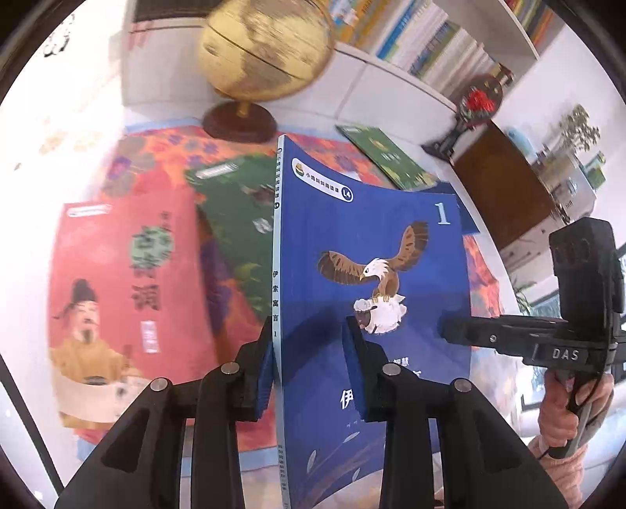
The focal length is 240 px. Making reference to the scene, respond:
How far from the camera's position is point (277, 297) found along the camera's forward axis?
0.343 feet

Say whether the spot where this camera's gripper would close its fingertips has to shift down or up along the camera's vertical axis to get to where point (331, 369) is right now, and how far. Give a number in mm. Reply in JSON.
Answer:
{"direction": "down", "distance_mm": 24}

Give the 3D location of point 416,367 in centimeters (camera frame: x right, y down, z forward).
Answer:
(7.6, 7.6, 14.7)

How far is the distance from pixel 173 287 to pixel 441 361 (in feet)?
0.740

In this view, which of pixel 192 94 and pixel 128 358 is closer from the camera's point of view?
pixel 128 358

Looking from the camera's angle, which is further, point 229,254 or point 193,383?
point 229,254

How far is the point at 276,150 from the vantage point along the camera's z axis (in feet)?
1.174

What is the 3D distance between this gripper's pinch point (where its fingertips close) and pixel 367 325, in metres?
0.039

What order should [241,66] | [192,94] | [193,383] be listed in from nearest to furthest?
[193,383] < [241,66] < [192,94]

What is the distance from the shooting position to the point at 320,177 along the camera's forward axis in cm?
14.1

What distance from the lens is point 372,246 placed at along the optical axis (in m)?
0.159

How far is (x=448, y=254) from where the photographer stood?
0.172m

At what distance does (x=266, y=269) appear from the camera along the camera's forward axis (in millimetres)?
256

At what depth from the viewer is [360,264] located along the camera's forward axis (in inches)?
5.91

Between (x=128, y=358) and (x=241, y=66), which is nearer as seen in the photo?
(x=128, y=358)

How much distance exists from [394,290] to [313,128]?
43.0 centimetres

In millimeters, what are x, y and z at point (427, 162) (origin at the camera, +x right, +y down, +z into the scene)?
(347, -291, 608)

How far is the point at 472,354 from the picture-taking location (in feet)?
1.064

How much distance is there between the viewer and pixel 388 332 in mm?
149

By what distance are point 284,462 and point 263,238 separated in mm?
226

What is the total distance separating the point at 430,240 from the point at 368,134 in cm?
46.2

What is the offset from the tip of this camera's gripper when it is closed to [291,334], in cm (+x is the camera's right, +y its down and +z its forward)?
(-0.9, -0.1, -2.4)

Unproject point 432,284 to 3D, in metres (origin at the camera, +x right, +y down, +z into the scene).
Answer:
(0.094, 0.018, 0.167)

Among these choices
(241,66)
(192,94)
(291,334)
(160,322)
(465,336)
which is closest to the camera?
(291,334)

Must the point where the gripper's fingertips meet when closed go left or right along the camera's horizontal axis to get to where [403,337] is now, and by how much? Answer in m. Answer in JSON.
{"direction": "right", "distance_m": 0.065}

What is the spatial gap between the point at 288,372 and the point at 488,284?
0.488 metres

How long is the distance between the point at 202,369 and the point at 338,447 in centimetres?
11.7
